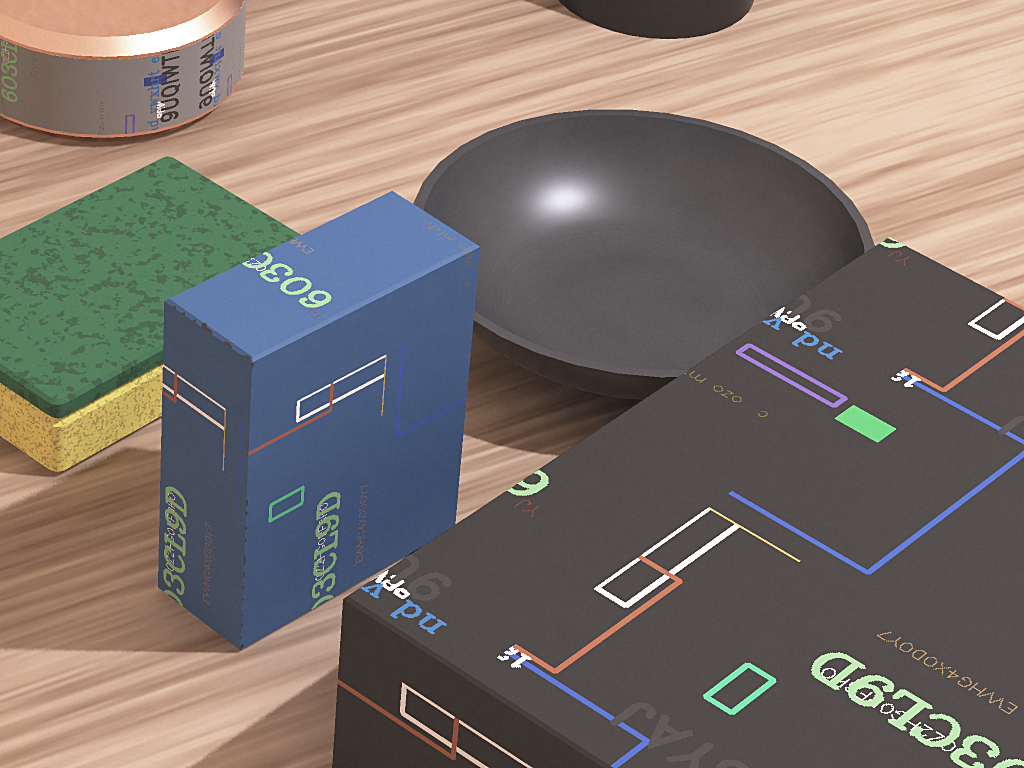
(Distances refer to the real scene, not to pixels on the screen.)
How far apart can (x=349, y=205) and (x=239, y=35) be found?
66 mm

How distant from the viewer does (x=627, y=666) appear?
2.445 feet

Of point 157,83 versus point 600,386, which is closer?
point 600,386

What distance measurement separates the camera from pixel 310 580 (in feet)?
2.717

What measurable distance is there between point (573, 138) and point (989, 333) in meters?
0.162

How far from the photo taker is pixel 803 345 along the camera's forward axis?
844mm

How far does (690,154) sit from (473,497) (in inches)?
5.76

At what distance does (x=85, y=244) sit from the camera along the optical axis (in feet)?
2.979

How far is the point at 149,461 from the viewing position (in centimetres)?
87.6

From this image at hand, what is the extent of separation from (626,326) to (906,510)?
0.509 feet

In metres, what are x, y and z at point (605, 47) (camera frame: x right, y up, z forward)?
(0.028, 0.102, 1.053)

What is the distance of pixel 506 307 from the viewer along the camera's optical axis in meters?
0.933

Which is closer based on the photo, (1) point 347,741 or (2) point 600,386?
(1) point 347,741

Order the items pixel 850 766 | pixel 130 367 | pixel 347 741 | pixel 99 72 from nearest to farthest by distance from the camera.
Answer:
pixel 850 766 < pixel 347 741 < pixel 130 367 < pixel 99 72

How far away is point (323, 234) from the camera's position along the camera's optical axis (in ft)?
2.657

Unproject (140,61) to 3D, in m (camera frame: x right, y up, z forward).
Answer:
(-0.104, 0.090, 0.973)

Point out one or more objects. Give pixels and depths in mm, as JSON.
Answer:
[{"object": "bowl", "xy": [635, 240], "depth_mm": 964}, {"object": "sponge", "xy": [109, 303], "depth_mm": 888}]

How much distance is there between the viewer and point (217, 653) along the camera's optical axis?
2.692 ft
